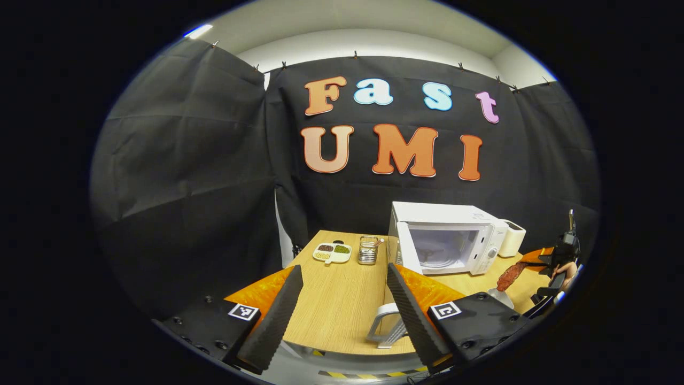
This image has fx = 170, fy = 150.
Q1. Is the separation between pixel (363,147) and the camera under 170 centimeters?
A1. yes

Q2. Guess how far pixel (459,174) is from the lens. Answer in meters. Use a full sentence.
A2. The distance between the lens and pixel (459,174) is 0.813 meters.

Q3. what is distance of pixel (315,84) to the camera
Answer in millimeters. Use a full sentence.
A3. From the viewpoint of this photo, pixel (315,84) is 881 millimeters away.

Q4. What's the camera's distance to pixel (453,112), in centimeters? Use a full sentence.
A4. The camera sees pixel (453,112) at a depth of 73.5 centimeters.

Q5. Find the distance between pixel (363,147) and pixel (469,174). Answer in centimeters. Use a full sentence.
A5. Pixel (363,147) and pixel (469,174) sit about 66.8 centimeters from each other.

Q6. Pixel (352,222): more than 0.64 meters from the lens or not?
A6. yes

